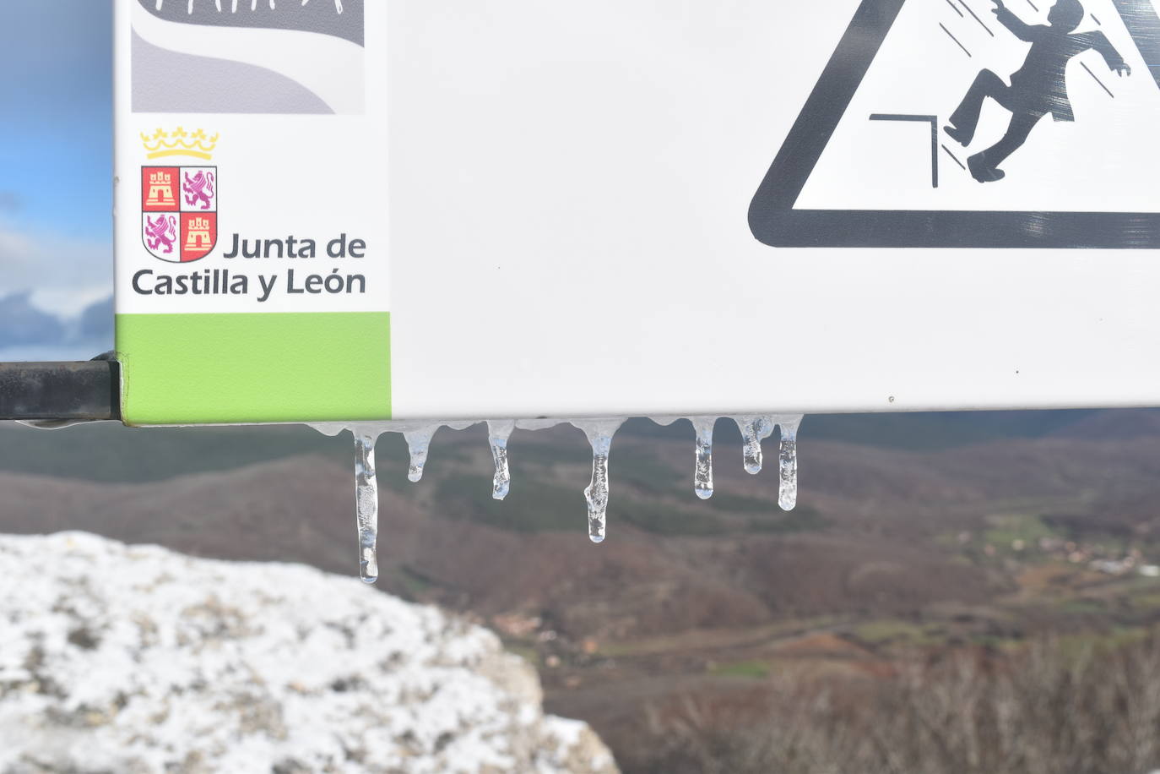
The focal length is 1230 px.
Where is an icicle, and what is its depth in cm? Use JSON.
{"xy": [366, 505], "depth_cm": 63.8}
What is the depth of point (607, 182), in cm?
56.7
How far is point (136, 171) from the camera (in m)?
0.549
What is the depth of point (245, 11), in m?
0.558
